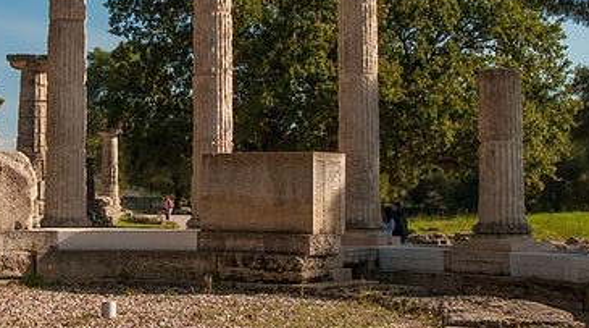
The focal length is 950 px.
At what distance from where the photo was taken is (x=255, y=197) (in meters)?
10.5

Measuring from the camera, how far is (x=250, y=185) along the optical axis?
10524 millimetres

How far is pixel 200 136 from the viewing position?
15126mm

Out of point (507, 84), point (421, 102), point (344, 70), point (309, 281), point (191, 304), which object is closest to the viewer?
point (191, 304)

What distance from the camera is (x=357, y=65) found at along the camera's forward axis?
1489cm

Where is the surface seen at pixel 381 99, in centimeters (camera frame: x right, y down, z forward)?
(180, -137, 2033)

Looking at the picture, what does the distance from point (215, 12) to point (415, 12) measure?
7.59 m

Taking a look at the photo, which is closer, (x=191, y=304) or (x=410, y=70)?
(x=191, y=304)

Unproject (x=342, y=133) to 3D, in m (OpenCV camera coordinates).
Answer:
(0.73, -0.48, 14.96)

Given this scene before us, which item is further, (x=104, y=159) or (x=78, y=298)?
(x=104, y=159)

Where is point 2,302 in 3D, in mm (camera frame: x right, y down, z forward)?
(-2616, 1246, 8380)

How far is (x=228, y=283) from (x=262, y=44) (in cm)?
1103

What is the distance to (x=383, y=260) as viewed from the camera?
41.8 ft

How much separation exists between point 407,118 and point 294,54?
281cm

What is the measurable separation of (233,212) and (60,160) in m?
5.40

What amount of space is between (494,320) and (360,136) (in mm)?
8022

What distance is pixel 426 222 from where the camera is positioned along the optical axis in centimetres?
3145

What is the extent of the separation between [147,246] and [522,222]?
4508 mm

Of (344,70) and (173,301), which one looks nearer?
(173,301)

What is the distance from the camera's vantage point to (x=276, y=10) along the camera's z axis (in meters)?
21.2

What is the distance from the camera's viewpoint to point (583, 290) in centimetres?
1018

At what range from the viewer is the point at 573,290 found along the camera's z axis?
10.3m

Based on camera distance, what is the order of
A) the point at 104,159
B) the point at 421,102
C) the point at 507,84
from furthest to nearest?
the point at 104,159, the point at 421,102, the point at 507,84
